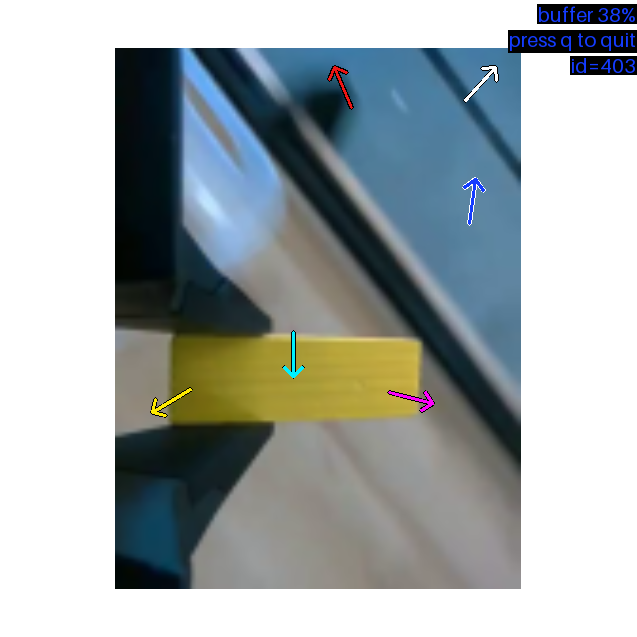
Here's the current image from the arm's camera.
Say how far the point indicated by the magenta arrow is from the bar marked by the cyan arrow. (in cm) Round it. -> 20 cm
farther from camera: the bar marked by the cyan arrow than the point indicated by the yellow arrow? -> no
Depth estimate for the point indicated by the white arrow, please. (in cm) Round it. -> 170 cm
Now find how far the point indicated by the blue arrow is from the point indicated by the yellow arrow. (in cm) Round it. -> 166 cm
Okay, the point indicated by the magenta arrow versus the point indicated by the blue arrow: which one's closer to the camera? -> the point indicated by the magenta arrow
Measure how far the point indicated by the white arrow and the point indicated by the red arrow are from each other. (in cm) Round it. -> 78 cm
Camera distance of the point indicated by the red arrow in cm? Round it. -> 147 cm
